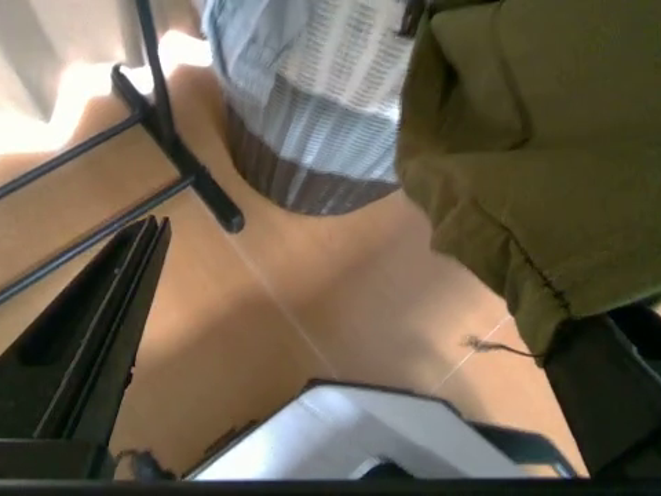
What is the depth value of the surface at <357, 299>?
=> 0.787 m.
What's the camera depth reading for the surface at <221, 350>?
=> 0.711 m.
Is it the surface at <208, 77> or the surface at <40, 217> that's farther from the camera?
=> The surface at <208, 77>.
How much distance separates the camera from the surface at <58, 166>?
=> 0.751 m.
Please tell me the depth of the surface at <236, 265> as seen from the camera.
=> 0.760 m.
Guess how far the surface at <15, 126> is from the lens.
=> 0.726 m.
